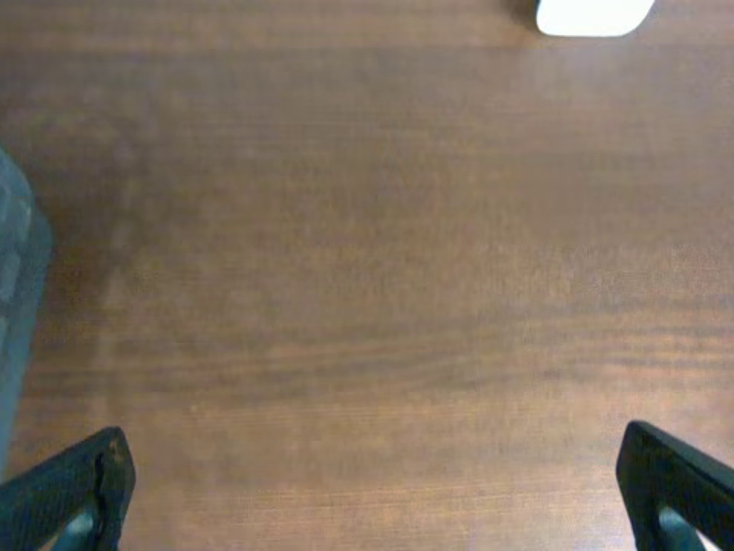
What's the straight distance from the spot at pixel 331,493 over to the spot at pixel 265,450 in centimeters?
4.7cm.
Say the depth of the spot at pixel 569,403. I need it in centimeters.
31.1cm.
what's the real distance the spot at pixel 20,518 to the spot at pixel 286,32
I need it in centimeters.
40.9cm.
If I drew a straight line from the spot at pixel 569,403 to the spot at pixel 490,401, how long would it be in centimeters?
5.1cm.
